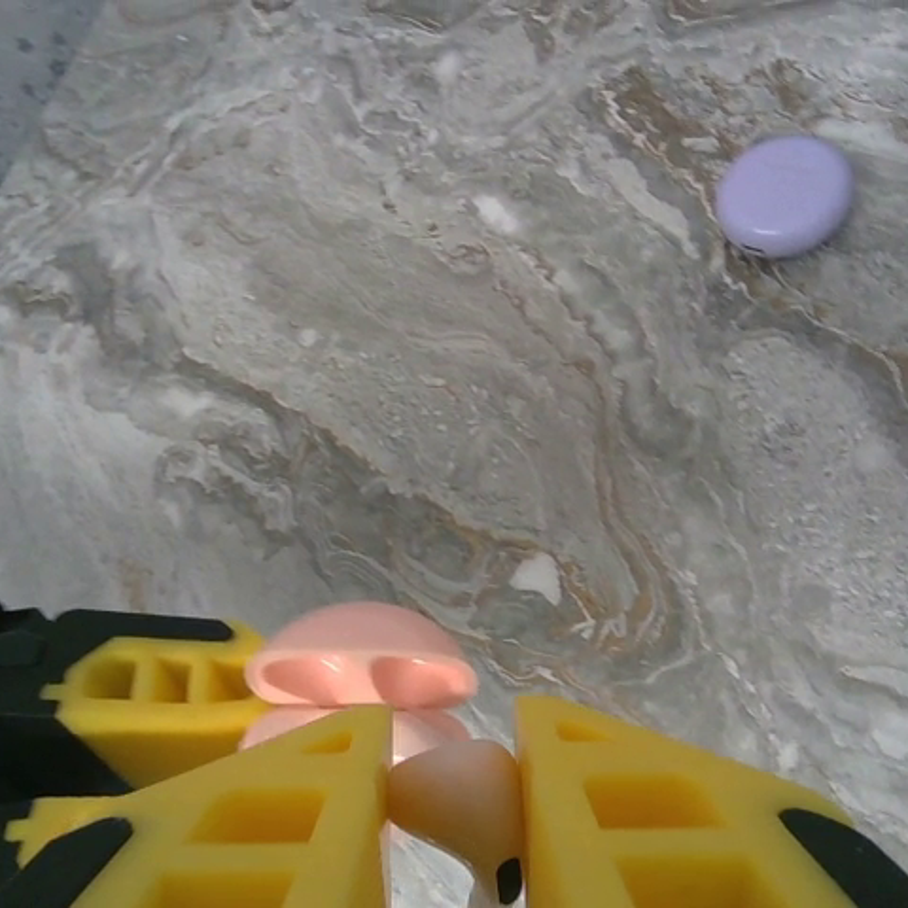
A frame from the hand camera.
Along the gripper's pointing direction, would the lilac case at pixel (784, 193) lie beyond a 31 centimetres advance? No.
gripper to the lilac case: go left or go right? Right.
